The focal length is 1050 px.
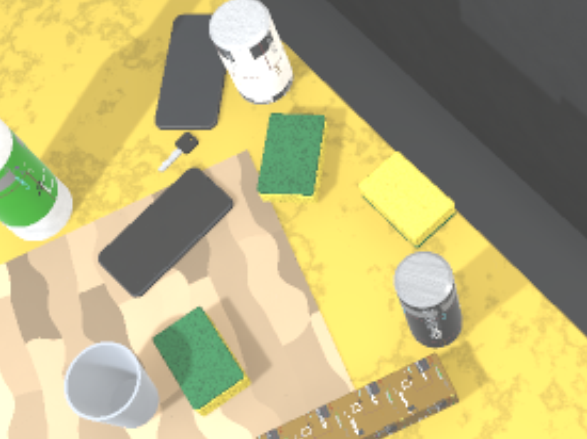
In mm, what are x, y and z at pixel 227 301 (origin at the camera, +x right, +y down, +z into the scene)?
(-68, 85, 1096)

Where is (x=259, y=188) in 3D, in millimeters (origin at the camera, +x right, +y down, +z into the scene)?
(-36, -33, 1109)

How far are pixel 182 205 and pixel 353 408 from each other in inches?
11.97

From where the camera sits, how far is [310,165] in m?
1.11

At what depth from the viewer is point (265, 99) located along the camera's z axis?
1168 millimetres

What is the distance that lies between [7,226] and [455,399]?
518mm

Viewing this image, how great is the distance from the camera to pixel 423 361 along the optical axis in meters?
0.99

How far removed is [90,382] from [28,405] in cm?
9.8

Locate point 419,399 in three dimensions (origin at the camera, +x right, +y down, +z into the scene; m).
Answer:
(0.118, 0.168, 0.977)

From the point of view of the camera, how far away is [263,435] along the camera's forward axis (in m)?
0.99

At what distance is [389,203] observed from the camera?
1072mm

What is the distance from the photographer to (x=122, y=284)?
44.10 inches

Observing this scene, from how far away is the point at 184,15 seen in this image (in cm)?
124.6

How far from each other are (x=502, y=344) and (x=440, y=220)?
0.459 ft

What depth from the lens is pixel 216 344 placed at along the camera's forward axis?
1.04 m

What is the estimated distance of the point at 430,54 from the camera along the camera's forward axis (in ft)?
5.52
